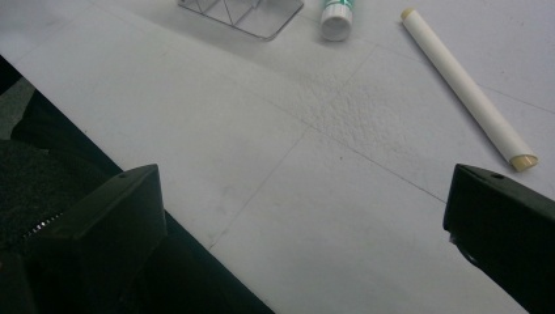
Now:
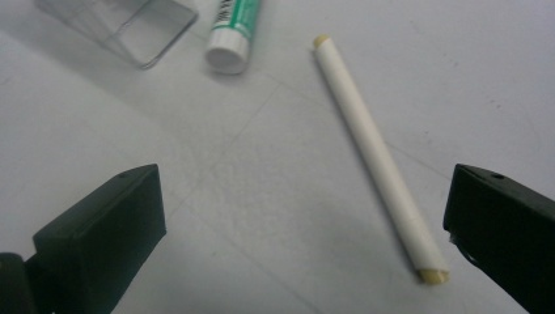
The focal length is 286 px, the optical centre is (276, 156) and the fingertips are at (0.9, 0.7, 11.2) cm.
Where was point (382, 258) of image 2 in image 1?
[478, 157]
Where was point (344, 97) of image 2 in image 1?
[433, 48]
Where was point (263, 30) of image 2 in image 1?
[358, 11]
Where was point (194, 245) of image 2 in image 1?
[324, 153]
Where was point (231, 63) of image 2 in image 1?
[338, 31]
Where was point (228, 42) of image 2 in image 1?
[341, 13]
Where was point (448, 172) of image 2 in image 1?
[525, 98]
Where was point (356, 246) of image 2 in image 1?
[454, 150]
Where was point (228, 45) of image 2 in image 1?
[342, 14]
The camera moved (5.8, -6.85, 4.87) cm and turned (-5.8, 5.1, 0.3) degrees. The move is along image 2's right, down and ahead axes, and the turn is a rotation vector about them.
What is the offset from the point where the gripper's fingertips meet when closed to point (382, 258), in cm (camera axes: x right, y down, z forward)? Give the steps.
Match in image 1: (478, 157)
Lens distortion: small
With the camera's turn undone = (478, 157) rotated by (5.8, -5.1, -0.3) degrees = (443, 128)
Shift in y = 128 - 258 = -130 px
Pixels from centre = 128 - 156 = -28 px
Depth = (focal length * move down - pixels from centre * move ahead) / shift = (286 * (-6.85) - (-28) * 4.87) / (-130) = (-1959.1 - (-136.36)) / (-130) = -1822.74 / (-130) = 14.0 cm
Right of the camera = (x - centre x) * depth / focal length = (382 - 276) * 14.0 / 286 = 5.2 cm
Down from the camera = (y - centre y) * depth / focal length = (258 - 156) * 14.0 / 286 = 5.0 cm
From the fingertips = (right, down, depth) - fingertips = (5.2, 5.0, 14.0) - (0.9, 0.7, 11.2) = (4.3, 4.3, 2.8) cm
Is that point where the fingertips would close? no
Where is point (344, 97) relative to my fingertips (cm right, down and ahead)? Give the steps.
Match in image 1: (433, 48)
Lens distortion: small
With the camera's turn undone = (433, 48) rotated by (5.8, -5.1, -0.3) degrees = (407, 18)
Shift in y = 18 - 97 = -79 px
Pixels from centre = 18 - 156 = -138 px
Depth = (focal length * move down - pixels from centre * move ahead) / shift = (286 * (-6.85) - (-138) * 4.87) / (-79) = (-1959.1 - (-672.06)) / (-79) = -1287.04 / (-79) = 16.3 cm
Right of the camera = (x - centre x) * depth / focal length = (344 - 276) * 16.3 / 286 = 3.9 cm
Down from the camera = (y - centre y) * depth / focal length = (97 - 156) * 16.3 / 286 = -3.4 cm
From the fingertips = (right, down, depth) - fingertips = (3.9, -3.4, 16.3) - (0.9, 0.7, 11.2) = (3.0, -4.1, 5.1) cm
Is that point where the fingertips would close? no
